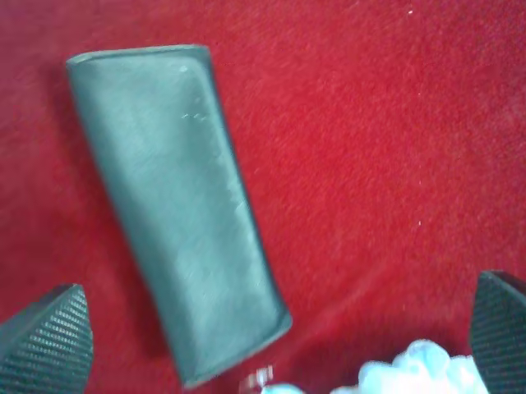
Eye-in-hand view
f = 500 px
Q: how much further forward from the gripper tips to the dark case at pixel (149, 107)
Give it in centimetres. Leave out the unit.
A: 14.9
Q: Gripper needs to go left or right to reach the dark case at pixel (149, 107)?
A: left
